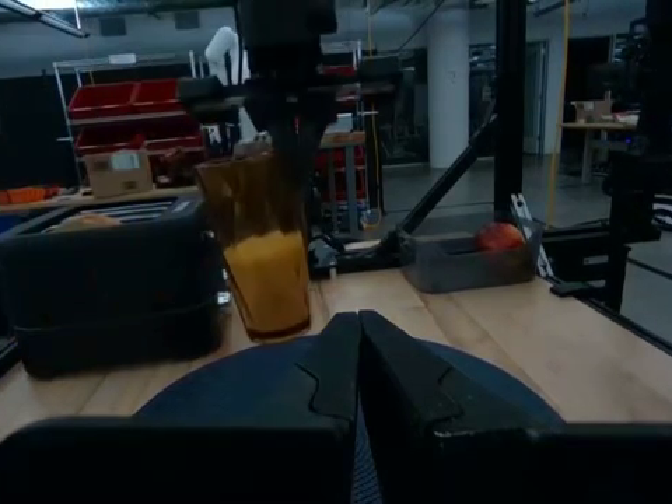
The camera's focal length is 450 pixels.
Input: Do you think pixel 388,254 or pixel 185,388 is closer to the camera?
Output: pixel 185,388
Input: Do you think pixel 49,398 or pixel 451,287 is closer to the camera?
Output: pixel 49,398
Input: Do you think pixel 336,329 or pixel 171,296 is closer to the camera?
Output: pixel 336,329
